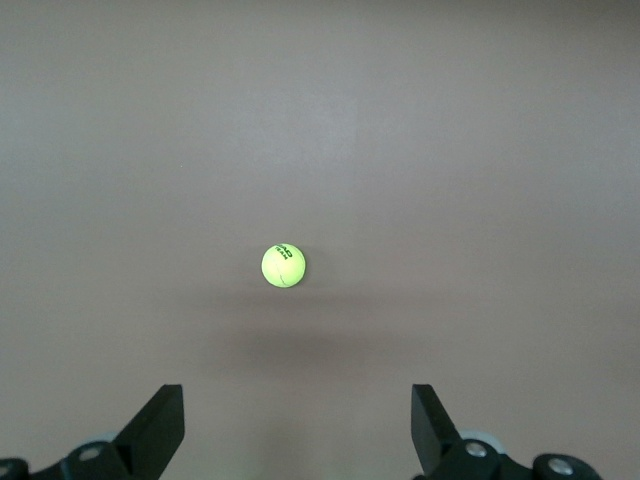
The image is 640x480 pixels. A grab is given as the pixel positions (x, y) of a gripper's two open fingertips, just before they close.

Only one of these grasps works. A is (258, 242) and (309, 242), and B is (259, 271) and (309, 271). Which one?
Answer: B

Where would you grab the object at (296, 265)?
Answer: [[260, 250], [308, 278]]

